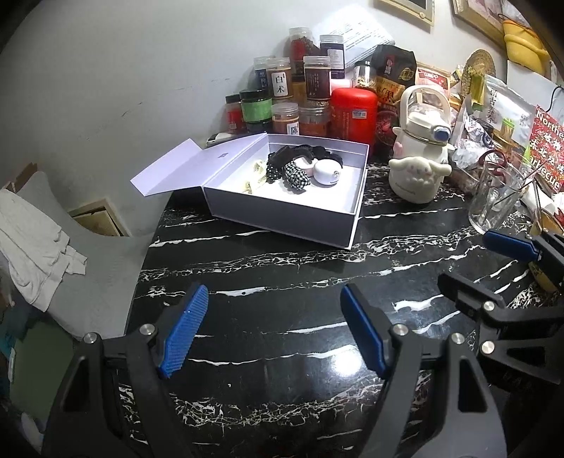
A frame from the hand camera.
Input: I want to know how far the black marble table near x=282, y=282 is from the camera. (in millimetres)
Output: 250
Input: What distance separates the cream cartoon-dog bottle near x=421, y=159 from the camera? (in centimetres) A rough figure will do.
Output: 25
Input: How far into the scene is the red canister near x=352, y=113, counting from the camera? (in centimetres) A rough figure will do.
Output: 37
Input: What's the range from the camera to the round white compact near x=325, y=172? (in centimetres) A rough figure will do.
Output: 35
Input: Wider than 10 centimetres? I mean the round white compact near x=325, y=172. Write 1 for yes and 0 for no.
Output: 0
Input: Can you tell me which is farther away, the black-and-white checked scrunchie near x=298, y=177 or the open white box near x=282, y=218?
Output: black-and-white checked scrunchie
